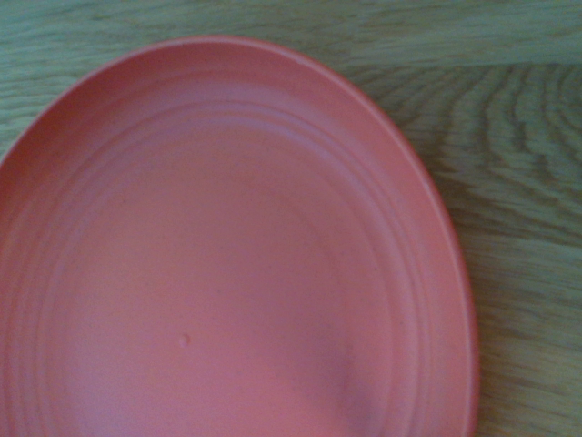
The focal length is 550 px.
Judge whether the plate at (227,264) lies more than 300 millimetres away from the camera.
no

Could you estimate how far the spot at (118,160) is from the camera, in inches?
I'd say 8.5 inches.

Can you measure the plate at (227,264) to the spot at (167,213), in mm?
Looks like 33 millimetres.

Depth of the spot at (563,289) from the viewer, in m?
About 0.156 metres.

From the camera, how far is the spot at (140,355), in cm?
Close to 20.3 centimetres.

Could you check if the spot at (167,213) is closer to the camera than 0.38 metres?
yes

